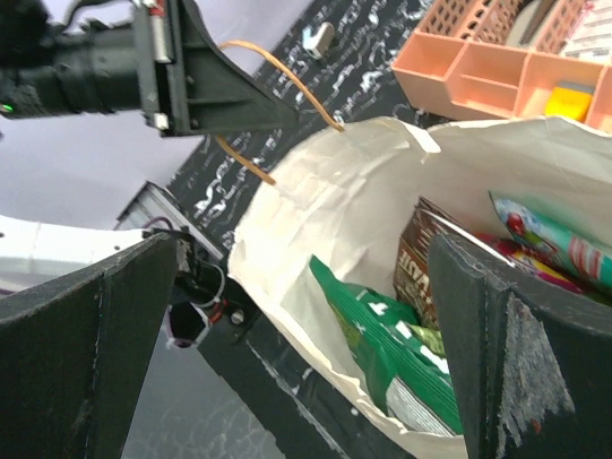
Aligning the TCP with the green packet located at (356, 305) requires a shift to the right.
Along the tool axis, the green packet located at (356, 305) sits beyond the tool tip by 6 centimeters.
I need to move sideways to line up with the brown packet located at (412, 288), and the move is 8 centimeters to the right.
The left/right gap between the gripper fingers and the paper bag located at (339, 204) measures 2 centimeters to the right.
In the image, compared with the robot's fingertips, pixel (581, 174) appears higher.
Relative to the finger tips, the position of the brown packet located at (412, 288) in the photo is lower.
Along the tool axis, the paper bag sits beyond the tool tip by 15 centimeters.
